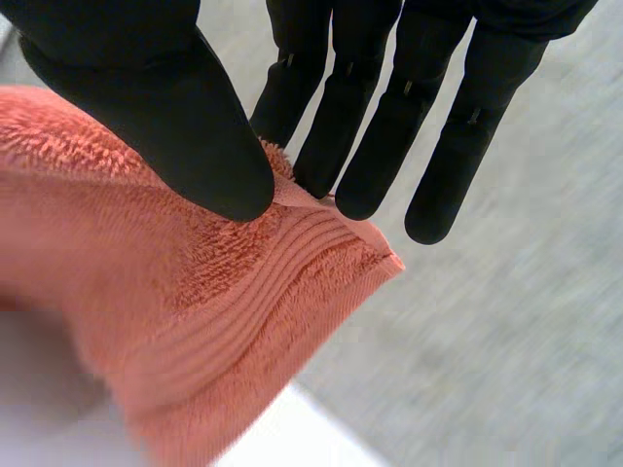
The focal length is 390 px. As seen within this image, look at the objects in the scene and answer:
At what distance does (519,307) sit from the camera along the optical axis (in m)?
0.48

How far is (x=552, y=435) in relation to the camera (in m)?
0.46

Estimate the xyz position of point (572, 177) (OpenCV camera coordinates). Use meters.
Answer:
(0.325, -0.065, 0.466)

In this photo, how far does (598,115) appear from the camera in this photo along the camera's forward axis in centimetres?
46.4

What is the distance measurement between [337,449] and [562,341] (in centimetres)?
31.0

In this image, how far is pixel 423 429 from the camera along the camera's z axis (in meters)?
0.51

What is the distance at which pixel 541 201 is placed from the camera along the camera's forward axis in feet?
1.56

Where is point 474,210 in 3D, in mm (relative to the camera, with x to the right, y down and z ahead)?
(217, -26, 498)

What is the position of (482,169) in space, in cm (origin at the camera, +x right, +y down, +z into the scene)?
(22.7, -7.9, 49.8)

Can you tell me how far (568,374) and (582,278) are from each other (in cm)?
11.7

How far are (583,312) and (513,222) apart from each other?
0.13 metres

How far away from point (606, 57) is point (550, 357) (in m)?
0.37

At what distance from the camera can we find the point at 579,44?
0.47 metres

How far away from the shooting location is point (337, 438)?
516mm

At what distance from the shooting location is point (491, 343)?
0.49 m

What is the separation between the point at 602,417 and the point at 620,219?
0.773ft

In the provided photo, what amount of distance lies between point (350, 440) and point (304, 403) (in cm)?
8.2

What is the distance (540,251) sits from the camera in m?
0.47
